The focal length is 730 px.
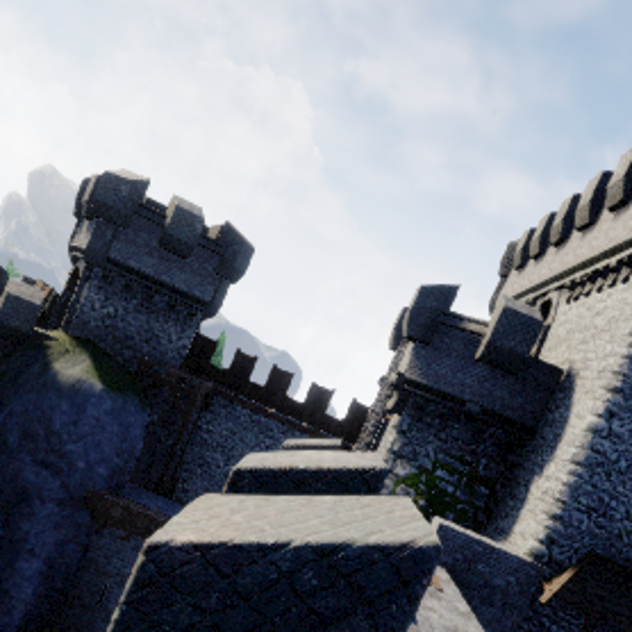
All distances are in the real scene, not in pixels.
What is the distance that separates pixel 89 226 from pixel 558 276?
19440 mm

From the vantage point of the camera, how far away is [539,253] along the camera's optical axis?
32509mm

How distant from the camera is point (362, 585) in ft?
10.1

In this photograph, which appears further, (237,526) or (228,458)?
(228,458)

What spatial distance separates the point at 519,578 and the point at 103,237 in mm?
20832

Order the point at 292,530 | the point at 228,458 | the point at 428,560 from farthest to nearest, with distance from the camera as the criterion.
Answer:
the point at 228,458
the point at 292,530
the point at 428,560

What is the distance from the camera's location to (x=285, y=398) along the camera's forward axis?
113ft

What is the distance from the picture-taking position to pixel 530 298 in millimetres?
31409

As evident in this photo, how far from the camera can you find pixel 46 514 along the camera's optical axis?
2565cm

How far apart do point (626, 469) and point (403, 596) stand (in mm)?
17433

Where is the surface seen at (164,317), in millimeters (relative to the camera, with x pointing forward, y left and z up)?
(32054, 6627, -256)

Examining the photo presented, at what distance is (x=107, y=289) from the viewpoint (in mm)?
30877

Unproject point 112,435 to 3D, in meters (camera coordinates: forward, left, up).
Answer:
(27.58, 7.89, -4.72)

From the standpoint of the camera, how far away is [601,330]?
21552 mm

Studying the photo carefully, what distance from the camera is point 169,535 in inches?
125

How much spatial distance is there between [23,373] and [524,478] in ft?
62.1

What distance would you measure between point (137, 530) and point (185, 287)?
1076 centimetres

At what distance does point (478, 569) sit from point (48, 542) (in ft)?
52.1

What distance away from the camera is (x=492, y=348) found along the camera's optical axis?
74.9ft

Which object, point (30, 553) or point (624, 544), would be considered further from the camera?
point (30, 553)

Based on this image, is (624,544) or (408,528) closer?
(408,528)

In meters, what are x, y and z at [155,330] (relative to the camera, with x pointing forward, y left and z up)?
(31.94, 7.02, -0.84)

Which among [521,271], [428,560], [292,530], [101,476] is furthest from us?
[521,271]
